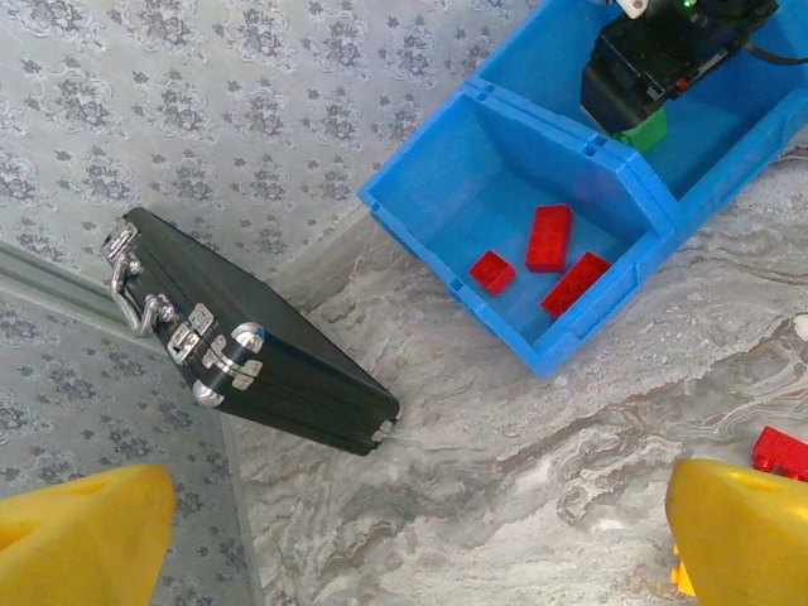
remaining stroke from the fingertips to the blue tray at column 511, row 145: 43.6 centimeters.
horizontal and vertical fingertip correction for the blue tray at column 511, row 145: Right: 9.3 centimeters, up: 0.3 centimeters.
left or right from the jaws to the black latched case at column 254, row 360: Left.
gripper advance to level with the black latched case at column 254, row 360: 21.3 centimeters.
